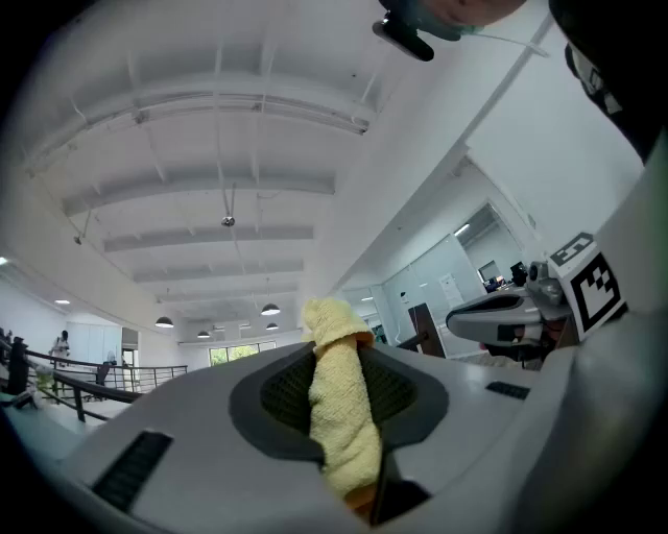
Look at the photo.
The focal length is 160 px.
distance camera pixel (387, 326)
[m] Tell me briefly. Close to 4.02 m.
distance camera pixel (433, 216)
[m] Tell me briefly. Close to 2.86 m.
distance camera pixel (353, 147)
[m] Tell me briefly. Close to 2.15 m.
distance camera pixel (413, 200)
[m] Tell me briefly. Close to 1.38 m.
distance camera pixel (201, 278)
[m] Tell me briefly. Close to 3.53 m.
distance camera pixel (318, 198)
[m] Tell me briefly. Close to 3.04 m.
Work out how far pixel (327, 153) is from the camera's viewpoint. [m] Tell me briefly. I'd estimate 2.21 m.
